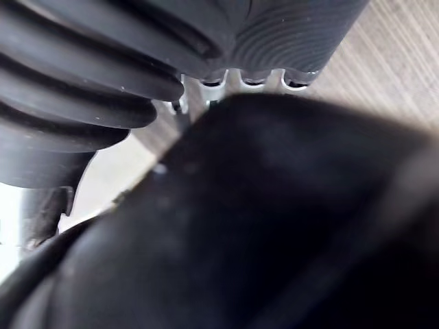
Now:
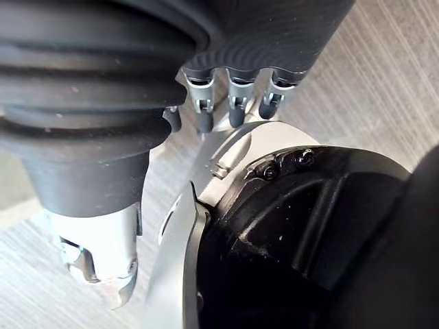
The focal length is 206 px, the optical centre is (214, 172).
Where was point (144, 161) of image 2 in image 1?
on the gripper
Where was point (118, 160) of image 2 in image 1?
on the gripper
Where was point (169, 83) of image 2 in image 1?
on the gripper
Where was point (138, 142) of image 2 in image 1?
on the gripper
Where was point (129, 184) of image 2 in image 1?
on the gripper
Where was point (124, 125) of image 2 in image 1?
on the gripper
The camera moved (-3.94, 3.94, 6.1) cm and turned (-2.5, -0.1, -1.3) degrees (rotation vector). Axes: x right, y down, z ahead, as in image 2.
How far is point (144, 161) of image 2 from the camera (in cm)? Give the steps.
Match in image 1: it moves with the camera, so can't triangulate
Depth by eye ≈ 6.3 cm
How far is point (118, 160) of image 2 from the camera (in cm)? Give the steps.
Match in image 1: it moves with the camera, so can't triangulate
Depth by eye ≈ 5.5 cm
